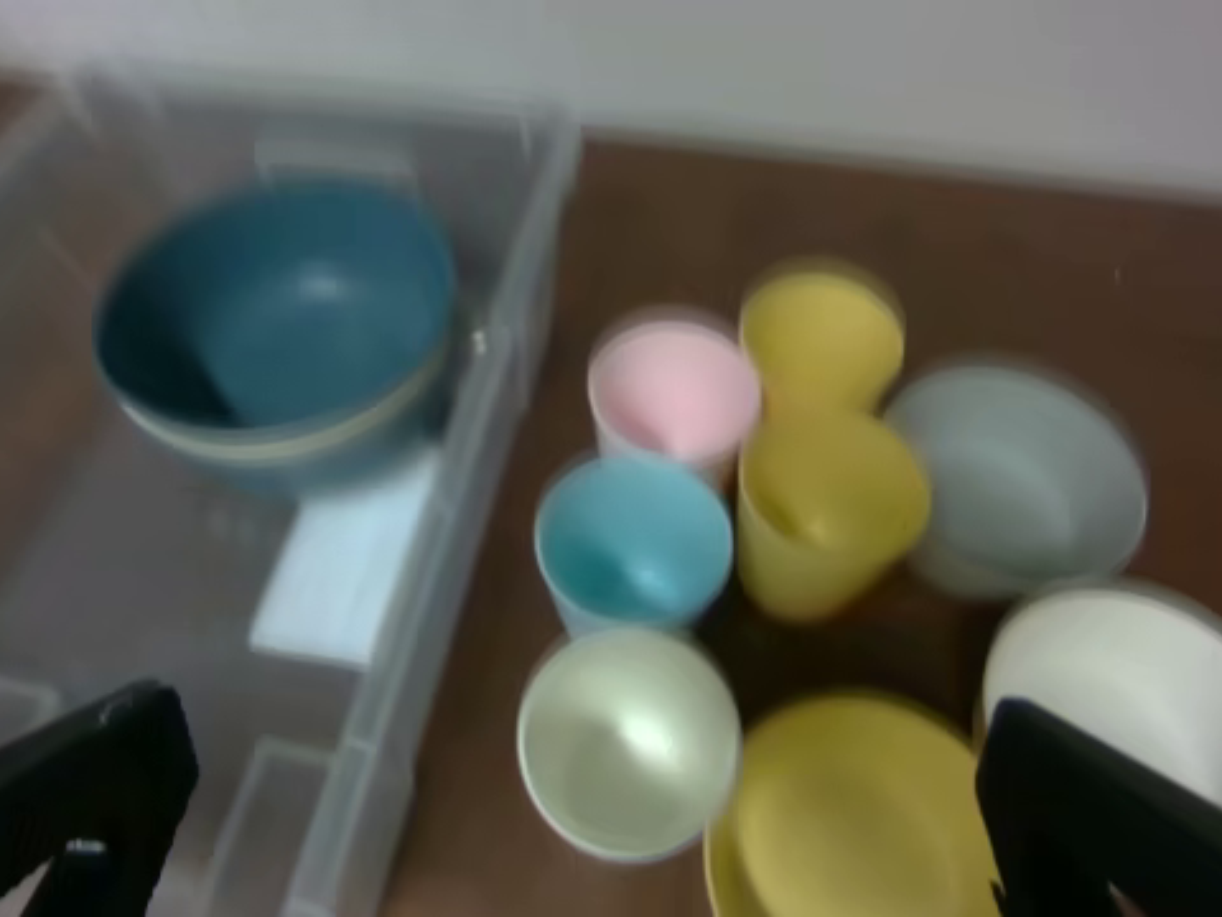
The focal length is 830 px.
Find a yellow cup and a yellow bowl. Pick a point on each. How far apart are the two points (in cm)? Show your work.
Yellow cup: at (831, 480), depth: about 36.9 cm
Yellow bowl: at (849, 836), depth: about 33.7 cm
Offset in the image plane: about 14.5 cm
Depth offset = 36.9 - 33.7 = 3.2 cm
Total distance = sqrt(offset in the image plane^2 + depth offset^2) = sqrt(14.5^2 + 3.2^2) = 14.8 cm
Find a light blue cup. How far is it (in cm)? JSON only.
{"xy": [635, 531], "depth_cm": 37.9}
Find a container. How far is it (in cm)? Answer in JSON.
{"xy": [16, 564], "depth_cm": 41.3}
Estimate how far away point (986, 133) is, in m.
0.55
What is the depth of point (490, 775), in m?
0.36
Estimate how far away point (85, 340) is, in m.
0.45
